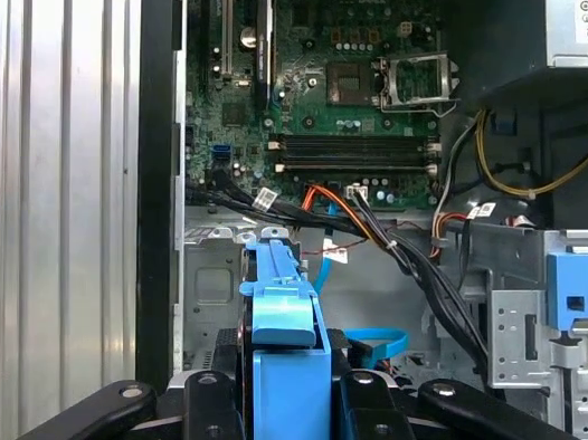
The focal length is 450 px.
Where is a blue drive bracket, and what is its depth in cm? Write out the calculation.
Pixel: (290, 338)
Opposite edges: (252, 345), (327, 338)
Size in pixels = √((327 − 252)² + (345 − 338)²) = 75 px
Physical size ≈ 2.1 cm
Distance = focal length × physical size ÷ size in pixels = 450 × 2.1 ÷ 75 = 12.6 cm
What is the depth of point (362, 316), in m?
0.422
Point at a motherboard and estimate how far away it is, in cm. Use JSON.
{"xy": [316, 65], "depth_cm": 42.2}
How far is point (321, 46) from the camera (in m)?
0.422
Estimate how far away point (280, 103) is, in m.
0.418
